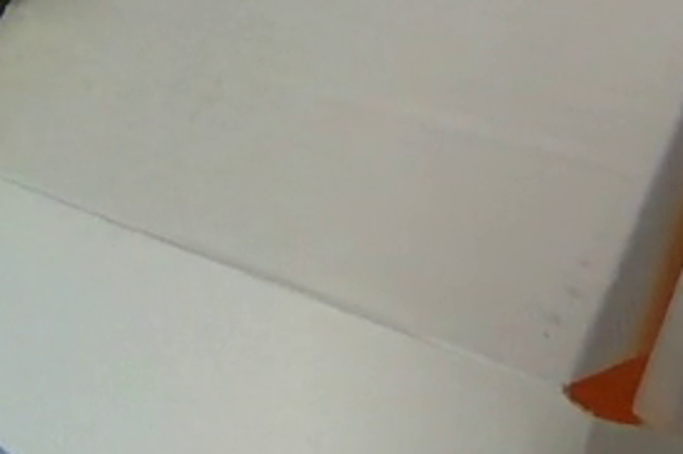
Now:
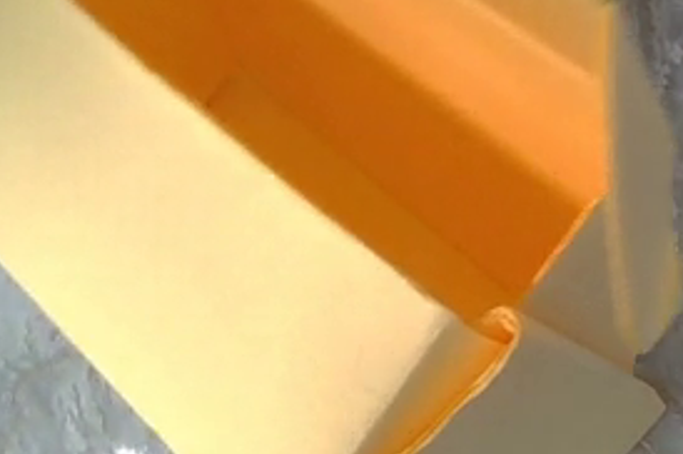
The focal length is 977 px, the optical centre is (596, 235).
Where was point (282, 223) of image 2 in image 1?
moved
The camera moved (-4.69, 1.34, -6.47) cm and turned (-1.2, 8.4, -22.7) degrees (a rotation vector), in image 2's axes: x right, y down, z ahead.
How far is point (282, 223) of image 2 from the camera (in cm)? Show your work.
In image 1: it moved, so can't triangulate
Depth: about 12.9 cm
